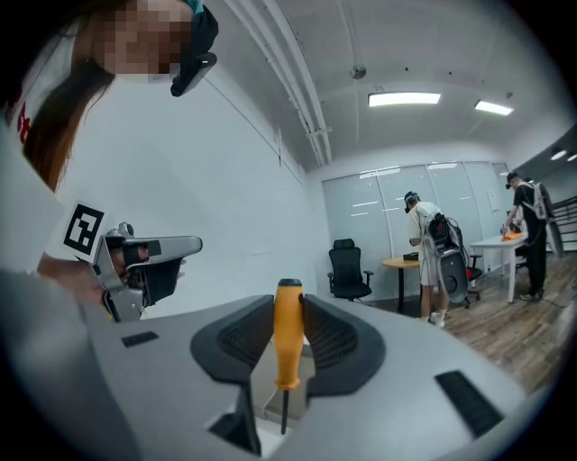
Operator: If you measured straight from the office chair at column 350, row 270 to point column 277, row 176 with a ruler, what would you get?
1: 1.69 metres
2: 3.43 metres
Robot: 1
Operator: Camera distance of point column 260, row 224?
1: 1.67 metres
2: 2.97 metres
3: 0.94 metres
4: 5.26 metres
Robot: 3
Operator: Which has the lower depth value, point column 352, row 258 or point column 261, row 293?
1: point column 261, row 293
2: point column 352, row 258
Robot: 1
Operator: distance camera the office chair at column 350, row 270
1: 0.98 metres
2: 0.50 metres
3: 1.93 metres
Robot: 3
